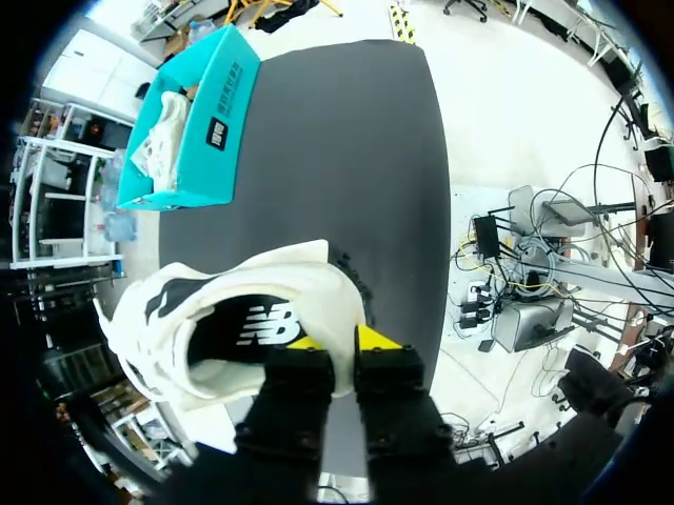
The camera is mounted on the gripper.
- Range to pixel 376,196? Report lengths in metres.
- 0.364 metres
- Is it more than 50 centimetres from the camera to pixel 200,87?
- no
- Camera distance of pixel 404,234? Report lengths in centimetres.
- 35.9 centimetres
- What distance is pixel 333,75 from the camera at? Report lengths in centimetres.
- 36.6 centimetres
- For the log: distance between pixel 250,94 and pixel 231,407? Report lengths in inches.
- 28.1 inches
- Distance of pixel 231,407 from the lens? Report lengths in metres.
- 0.347 metres
